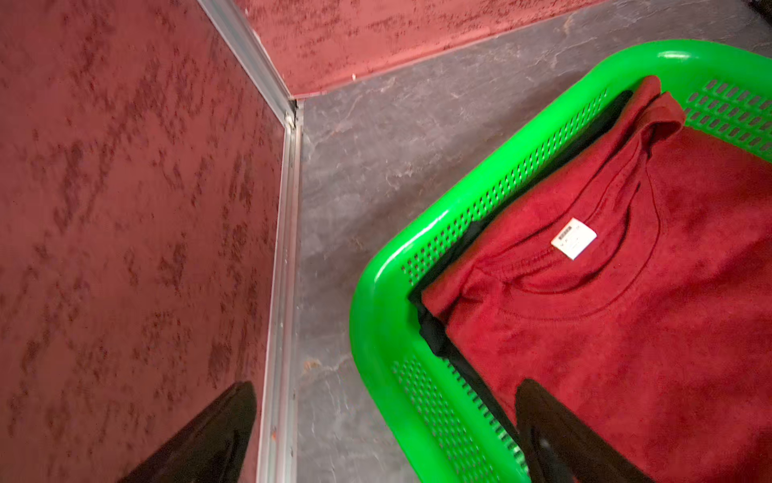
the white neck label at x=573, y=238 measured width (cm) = 2.8
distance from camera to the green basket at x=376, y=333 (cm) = 20.2
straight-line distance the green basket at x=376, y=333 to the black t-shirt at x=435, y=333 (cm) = 6.1
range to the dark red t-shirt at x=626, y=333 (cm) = 19.7
